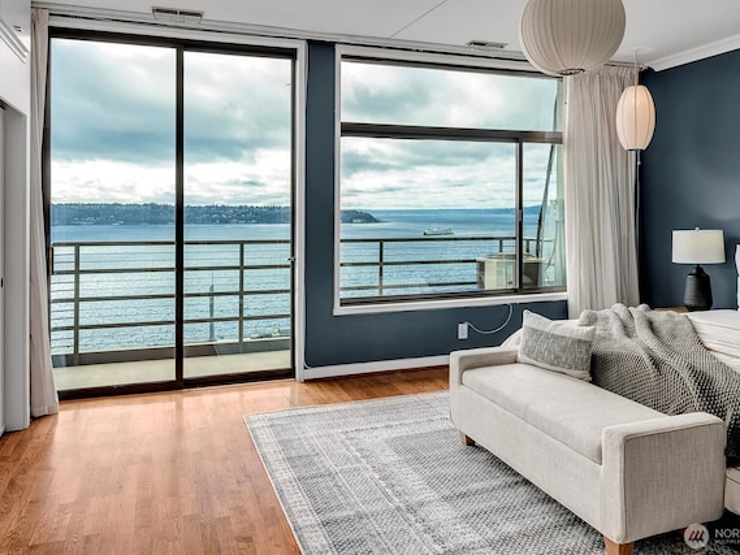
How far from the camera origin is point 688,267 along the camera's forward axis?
212 inches

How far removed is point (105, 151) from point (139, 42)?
784 millimetres

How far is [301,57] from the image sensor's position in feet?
15.6

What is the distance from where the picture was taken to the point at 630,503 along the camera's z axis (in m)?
2.21

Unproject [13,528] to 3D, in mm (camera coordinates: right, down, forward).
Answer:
(-1440, 1015, 2638)

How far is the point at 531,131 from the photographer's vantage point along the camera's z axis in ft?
18.1

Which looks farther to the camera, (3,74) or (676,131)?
(676,131)

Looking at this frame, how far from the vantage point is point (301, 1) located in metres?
3.98

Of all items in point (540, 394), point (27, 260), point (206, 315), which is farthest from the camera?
point (206, 315)

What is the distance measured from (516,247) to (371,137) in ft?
5.35

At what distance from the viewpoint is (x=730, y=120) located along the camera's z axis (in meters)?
4.89

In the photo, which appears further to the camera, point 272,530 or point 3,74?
point 3,74

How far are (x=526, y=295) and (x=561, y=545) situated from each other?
3.31 meters

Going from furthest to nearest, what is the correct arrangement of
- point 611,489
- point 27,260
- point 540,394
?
point 27,260
point 540,394
point 611,489

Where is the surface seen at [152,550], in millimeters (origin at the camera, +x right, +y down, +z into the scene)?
(-826, 1040, 2469)

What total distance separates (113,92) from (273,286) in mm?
1739

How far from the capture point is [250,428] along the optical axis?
384cm

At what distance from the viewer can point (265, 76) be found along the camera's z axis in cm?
481

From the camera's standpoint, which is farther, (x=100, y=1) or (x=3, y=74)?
(x=100, y=1)

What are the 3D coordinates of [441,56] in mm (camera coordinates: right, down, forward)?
(575, -1774, 5138)

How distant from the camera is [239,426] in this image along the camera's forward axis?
389cm

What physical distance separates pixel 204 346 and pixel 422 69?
2.78 metres

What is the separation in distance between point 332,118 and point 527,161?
181 cm
